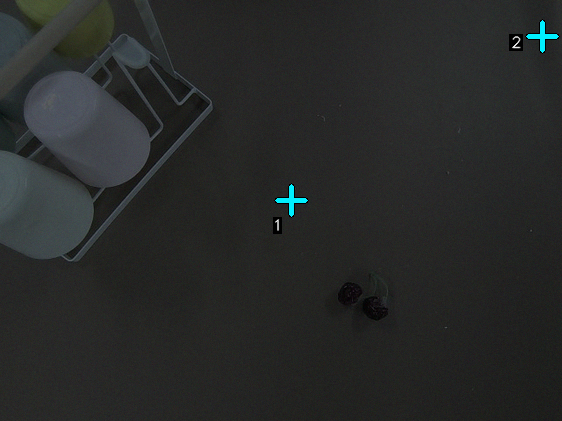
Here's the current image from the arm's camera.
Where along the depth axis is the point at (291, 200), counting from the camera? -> 45.7 cm
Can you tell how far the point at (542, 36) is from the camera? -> 51.9 cm
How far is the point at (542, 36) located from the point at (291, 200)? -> 39.0 cm
